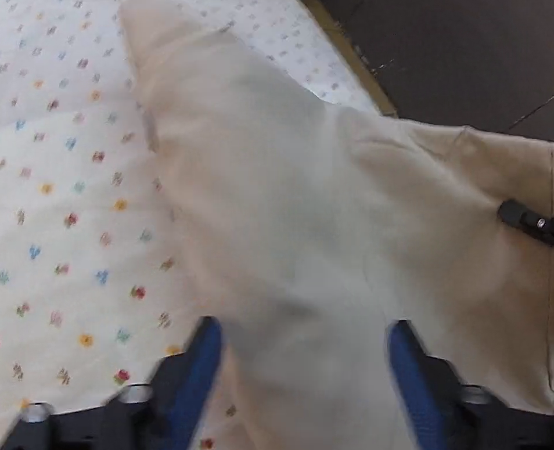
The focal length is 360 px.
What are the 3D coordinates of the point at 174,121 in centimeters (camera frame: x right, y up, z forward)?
(-4.8, 4.9, 15.7)

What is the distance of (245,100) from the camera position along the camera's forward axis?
0.576ft

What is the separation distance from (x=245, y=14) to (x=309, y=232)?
250 millimetres

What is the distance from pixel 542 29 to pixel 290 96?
3.045 feet

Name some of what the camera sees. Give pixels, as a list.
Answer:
- beige garment [305,213]

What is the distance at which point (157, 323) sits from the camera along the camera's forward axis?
162 mm

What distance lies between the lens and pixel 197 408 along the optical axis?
8.5 centimetres

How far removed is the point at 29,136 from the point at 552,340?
0.34 m

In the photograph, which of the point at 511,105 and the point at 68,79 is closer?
the point at 68,79

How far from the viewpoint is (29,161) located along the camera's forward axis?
16.1cm

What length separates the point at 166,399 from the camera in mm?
76

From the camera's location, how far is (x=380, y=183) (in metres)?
0.21

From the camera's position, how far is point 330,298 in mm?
154

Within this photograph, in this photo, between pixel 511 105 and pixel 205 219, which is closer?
pixel 205 219

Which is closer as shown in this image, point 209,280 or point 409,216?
point 209,280

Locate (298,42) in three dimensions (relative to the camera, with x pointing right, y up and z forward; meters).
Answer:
(0.018, 0.174, 0.309)

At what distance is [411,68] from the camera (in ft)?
3.32

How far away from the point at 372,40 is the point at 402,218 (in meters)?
1.12
